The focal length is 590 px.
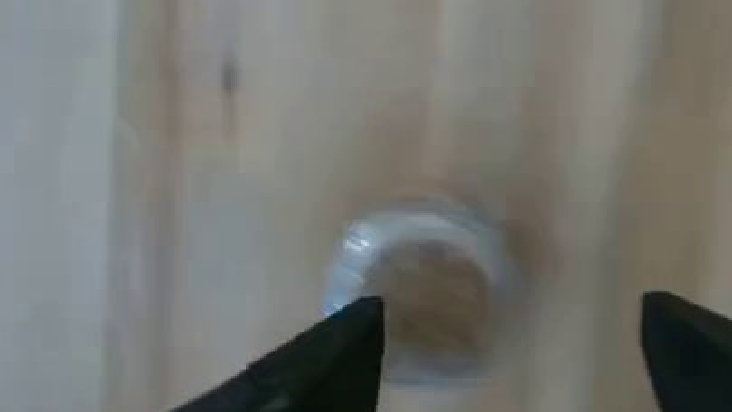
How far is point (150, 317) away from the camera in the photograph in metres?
0.18

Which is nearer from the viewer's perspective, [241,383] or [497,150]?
[241,383]

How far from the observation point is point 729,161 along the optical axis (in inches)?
6.37

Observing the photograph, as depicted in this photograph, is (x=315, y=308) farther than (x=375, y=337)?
Yes

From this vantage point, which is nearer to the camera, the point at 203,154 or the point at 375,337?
the point at 375,337

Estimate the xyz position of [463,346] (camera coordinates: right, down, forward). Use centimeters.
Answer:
(3.0, 4.3, 17.5)

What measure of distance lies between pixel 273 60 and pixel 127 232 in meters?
0.07

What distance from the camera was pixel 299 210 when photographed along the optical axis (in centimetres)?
17.4

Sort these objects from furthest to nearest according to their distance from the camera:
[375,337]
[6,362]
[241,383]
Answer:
[6,362] → [375,337] → [241,383]

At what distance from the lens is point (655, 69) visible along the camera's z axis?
160mm

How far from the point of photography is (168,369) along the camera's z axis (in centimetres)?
18.3

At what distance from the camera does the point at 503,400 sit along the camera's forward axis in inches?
6.96

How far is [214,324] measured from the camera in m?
0.18

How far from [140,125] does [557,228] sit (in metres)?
0.12

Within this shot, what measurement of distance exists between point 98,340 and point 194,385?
0.100ft

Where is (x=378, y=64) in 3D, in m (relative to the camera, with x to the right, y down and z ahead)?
(0.004, -0.040, 0.167)

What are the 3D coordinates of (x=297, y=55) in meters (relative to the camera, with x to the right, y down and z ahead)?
(-0.018, -0.042, 0.169)

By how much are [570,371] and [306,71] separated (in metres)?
0.12

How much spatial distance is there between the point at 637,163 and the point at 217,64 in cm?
12.4

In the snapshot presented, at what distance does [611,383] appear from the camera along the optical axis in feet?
0.57

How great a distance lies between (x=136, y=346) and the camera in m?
0.18

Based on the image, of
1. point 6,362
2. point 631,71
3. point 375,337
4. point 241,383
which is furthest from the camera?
point 6,362
